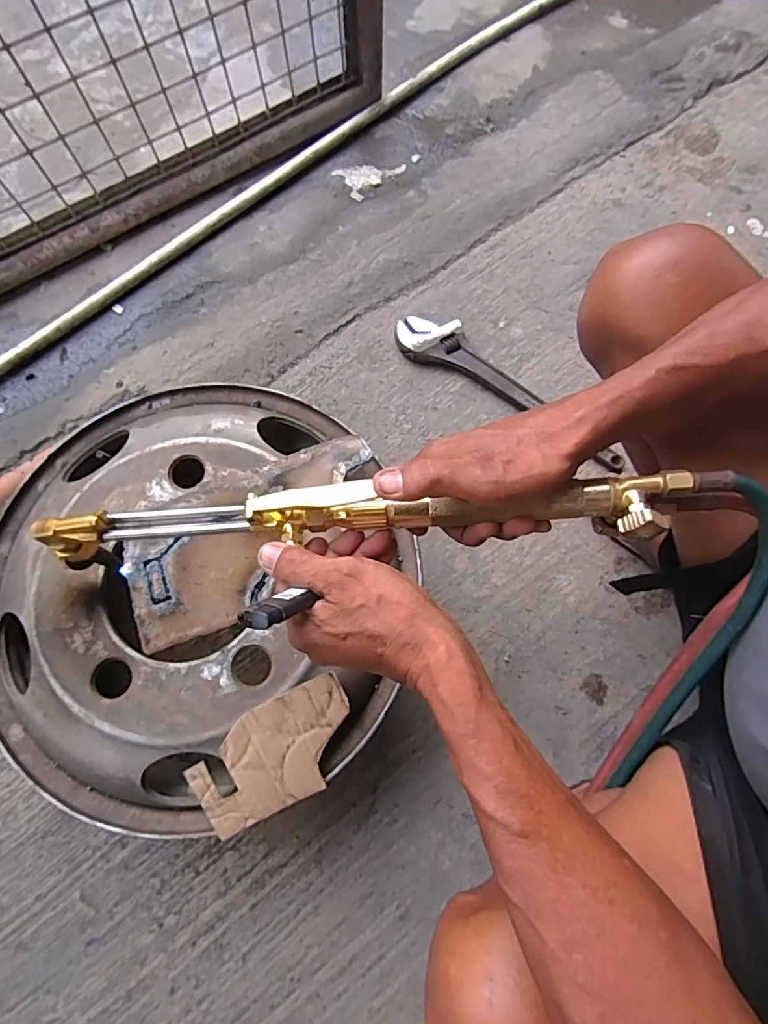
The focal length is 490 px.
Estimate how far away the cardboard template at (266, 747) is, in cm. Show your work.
Opposite edges: (189, 790), (349, 707)
True size ≈ 15.2 cm
Size in the image = √((349 − 189)² + (790 − 707)²) = 180 px
Distance = focal length × true size ÷ size in the image = 490 × 15.2 ÷ 180 = 41.4 cm
